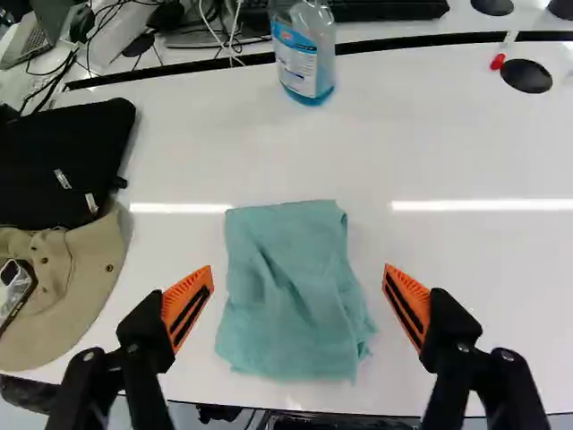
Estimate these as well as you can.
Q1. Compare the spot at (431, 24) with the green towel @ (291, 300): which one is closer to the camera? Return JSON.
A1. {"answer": "green towel @ (291, 300)"}

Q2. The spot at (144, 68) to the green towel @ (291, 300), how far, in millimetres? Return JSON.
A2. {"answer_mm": 602}

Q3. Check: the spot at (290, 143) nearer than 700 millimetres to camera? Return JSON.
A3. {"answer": true}

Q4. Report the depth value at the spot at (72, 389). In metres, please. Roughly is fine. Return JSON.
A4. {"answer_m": 0.08}

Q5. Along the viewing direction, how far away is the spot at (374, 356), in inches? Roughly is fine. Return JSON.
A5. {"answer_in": 10}

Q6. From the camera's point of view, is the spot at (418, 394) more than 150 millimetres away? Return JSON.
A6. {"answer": true}

